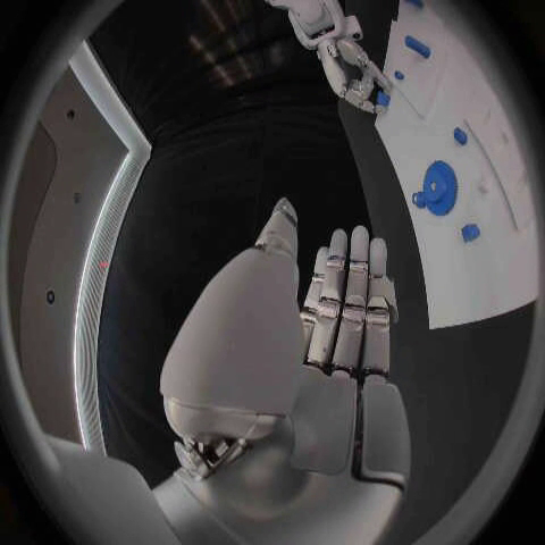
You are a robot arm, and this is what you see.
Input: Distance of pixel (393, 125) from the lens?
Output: About 0.195 m.
